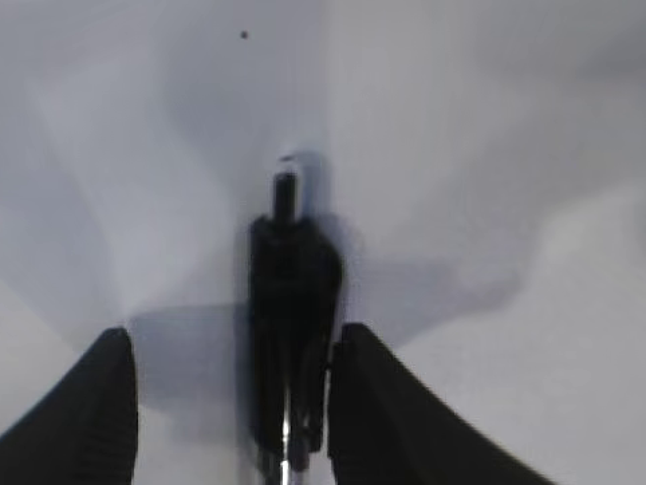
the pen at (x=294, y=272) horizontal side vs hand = right
